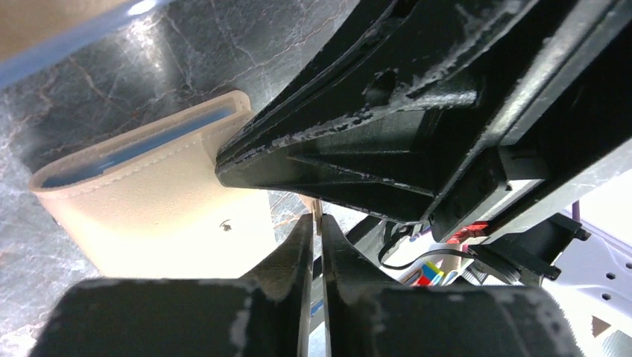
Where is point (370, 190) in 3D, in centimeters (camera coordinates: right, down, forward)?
(1.9, 0.4, 12.4)

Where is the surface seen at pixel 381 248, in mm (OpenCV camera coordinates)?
(71, 80, 382)

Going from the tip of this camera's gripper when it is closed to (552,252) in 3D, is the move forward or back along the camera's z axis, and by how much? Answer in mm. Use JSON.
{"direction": "forward", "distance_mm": 160}

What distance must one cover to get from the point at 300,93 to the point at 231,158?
0.036 m

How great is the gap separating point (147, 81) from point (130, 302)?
0.095m

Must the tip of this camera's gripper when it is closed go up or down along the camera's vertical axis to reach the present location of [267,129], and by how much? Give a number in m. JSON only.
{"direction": "up", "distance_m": 0.035}

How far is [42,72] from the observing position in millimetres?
87

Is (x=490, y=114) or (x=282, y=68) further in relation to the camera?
(x=282, y=68)

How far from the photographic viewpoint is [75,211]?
0.098m

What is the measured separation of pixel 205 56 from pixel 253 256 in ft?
0.346

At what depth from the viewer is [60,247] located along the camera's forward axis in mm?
118

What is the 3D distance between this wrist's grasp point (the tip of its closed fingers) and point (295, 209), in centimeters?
6.6

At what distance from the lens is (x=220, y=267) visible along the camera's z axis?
162mm

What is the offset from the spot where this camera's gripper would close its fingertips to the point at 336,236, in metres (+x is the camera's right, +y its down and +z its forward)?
(0.007, 0.001, -0.039)

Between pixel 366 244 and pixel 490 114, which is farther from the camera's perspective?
pixel 366 244

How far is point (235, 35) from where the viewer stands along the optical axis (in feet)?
0.386

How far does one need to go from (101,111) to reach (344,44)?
0.260 ft

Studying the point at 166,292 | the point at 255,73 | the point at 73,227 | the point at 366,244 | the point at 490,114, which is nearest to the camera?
the point at 166,292

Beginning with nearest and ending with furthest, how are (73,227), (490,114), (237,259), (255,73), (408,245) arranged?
(490,114)
(73,227)
(255,73)
(237,259)
(408,245)

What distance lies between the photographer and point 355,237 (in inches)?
12.61

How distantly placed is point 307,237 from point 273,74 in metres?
0.074

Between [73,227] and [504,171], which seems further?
[73,227]

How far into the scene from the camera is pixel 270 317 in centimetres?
3.9

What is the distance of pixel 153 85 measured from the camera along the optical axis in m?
0.108

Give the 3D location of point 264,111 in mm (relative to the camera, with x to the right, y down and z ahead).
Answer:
(-19, -23, 107)

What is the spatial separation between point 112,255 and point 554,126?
144 mm

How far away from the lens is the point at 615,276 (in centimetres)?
28.0
